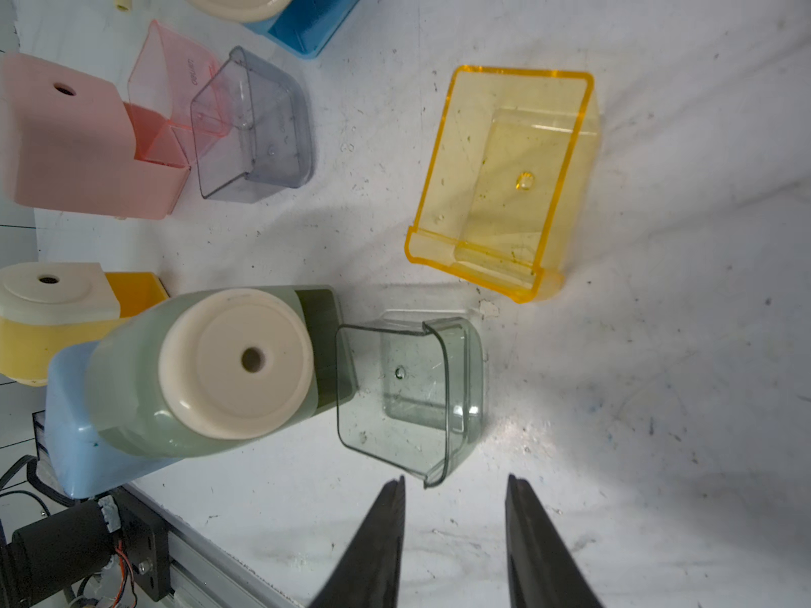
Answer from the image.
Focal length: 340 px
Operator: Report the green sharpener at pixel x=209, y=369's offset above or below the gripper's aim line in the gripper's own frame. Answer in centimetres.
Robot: Move the gripper 2.1 cm up.
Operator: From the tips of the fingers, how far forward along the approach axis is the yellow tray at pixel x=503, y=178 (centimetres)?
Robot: 7.7 cm ahead.
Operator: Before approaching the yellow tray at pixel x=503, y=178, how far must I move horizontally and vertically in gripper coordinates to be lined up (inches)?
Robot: The gripper should go 0.7 in to the right and 2.7 in up.
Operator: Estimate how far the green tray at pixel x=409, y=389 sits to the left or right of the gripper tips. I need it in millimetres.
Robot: 23 mm to the left, approximately.
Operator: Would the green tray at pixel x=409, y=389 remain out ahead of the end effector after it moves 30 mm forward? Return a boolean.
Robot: True
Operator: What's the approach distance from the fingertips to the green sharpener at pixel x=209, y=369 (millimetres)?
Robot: 26 mm or so.
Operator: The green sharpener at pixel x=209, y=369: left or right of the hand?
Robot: Left, no doubt.
